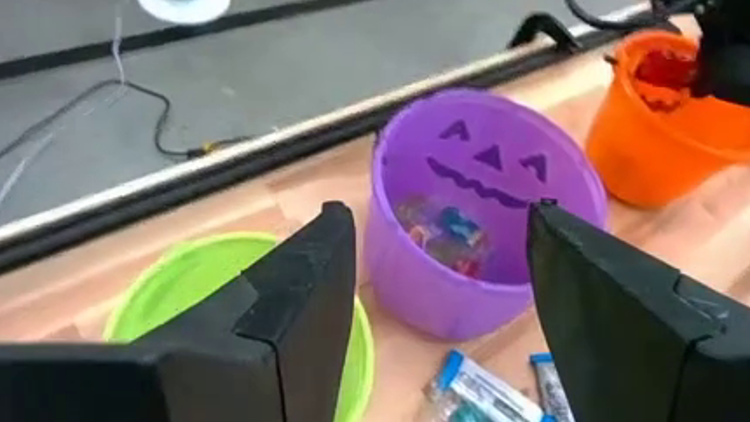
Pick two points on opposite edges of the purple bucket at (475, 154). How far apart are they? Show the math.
Physical size ≈ 19.9 cm
Edges: (377, 297), (548, 122)
Size in the image = √((548 − 377)² + (297 − 122)²) = 245 px
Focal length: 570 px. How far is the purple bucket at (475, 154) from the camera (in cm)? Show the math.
Distance from the camera = focal length × physical size / size in the image = 570 × 19.9 / 245 = 46.3 cm
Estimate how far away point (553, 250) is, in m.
0.091
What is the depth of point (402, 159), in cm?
47.5
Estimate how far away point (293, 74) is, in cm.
180.7
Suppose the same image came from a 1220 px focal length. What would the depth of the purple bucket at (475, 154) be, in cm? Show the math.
Distance from the camera = focal length × physical size / size in the image = 1220 × 19.9 / 245 = 99.1 cm
